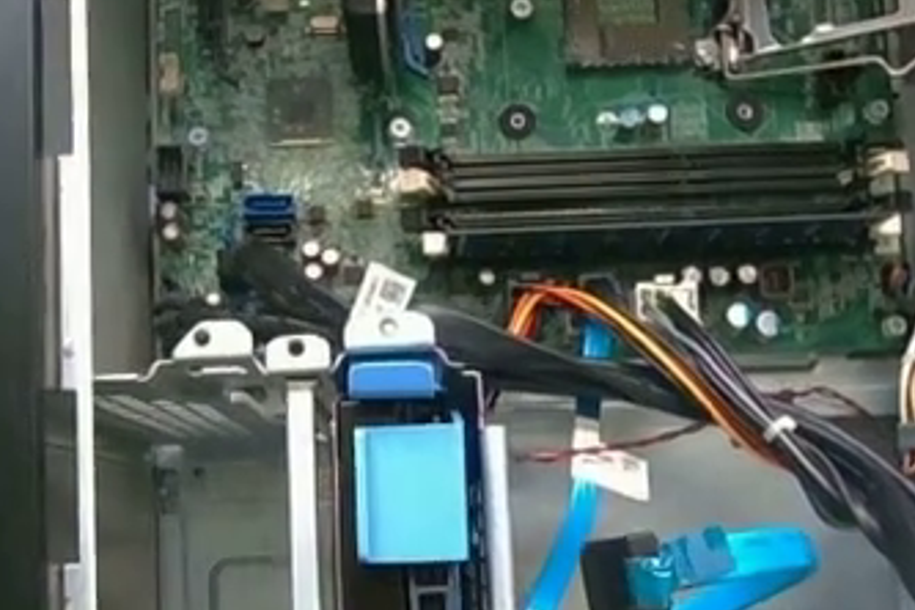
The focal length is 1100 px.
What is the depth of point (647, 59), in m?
0.36
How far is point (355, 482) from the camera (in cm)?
21.2
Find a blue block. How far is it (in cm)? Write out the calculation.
Position in the image: (413, 506)
Edges: (412, 427), (412, 561)
Span in the image = 561 - 427 = 134 px
Actual span ≈ 2.6 cm
Distance = focal length · actual span / span in the image = 1100 · 2.6 / 134 = 21.3 cm
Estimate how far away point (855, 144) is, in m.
0.34
